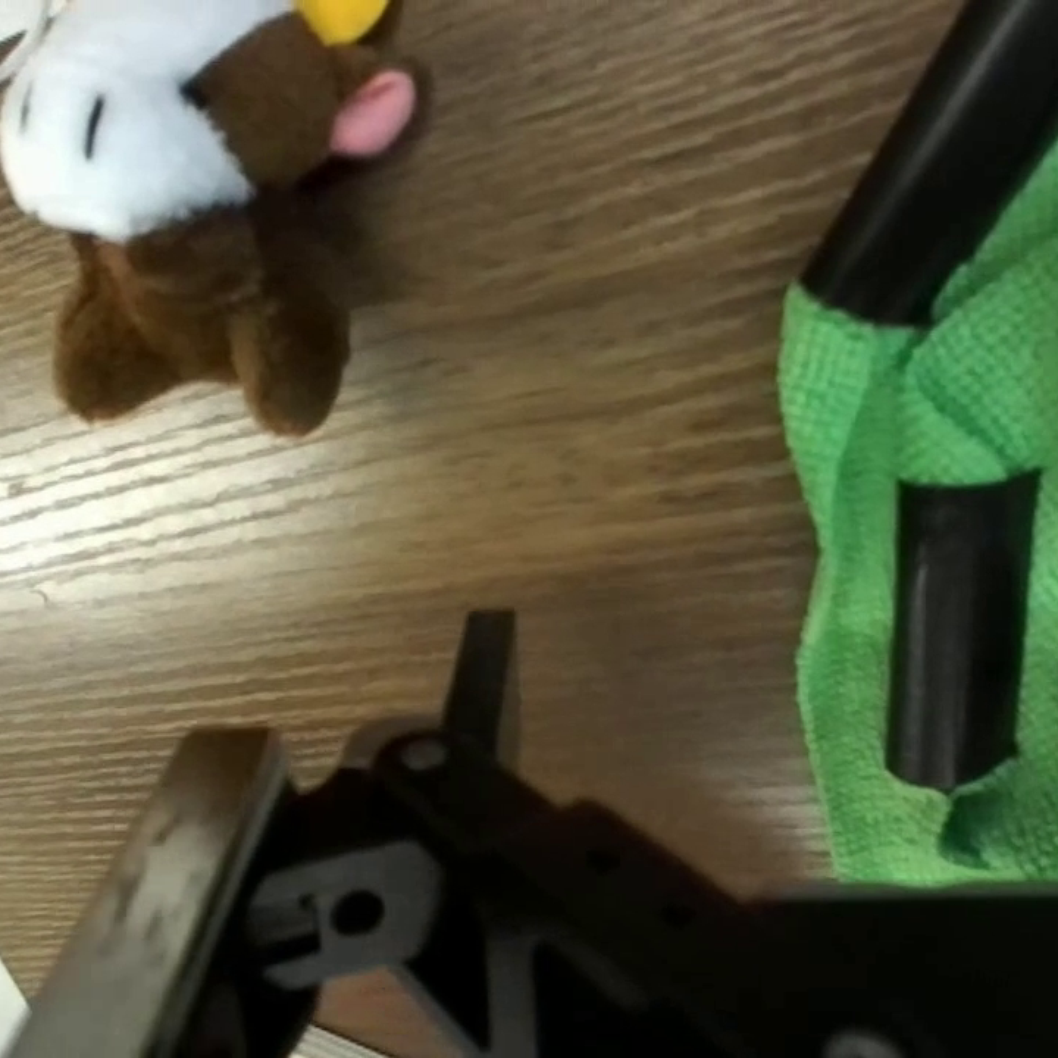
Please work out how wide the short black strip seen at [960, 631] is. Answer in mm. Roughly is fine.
19

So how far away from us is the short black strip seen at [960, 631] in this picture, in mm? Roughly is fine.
154

